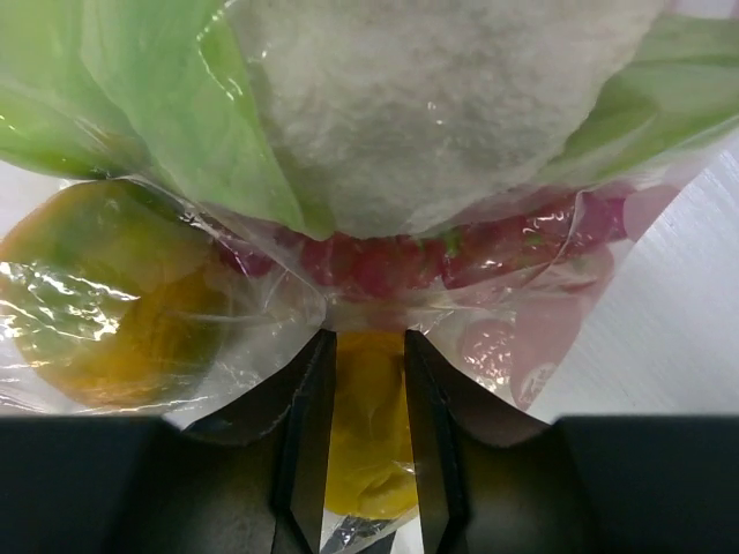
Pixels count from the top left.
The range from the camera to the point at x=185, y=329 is 0.128 m.
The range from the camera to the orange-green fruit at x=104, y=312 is 0.115 m.
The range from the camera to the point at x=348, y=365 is 0.137 m.
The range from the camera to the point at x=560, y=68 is 0.085 m.
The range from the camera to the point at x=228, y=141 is 0.089 m.
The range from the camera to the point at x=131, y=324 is 0.117 m.
